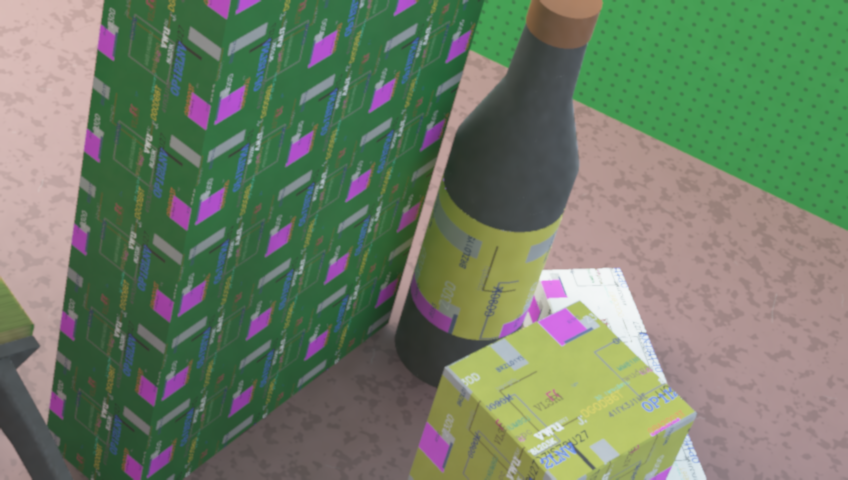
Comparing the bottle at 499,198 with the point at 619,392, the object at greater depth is the bottle at 499,198.
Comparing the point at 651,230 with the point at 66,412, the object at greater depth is the point at 651,230.
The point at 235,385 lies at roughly 941 mm from the camera.
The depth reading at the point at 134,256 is 839 mm.
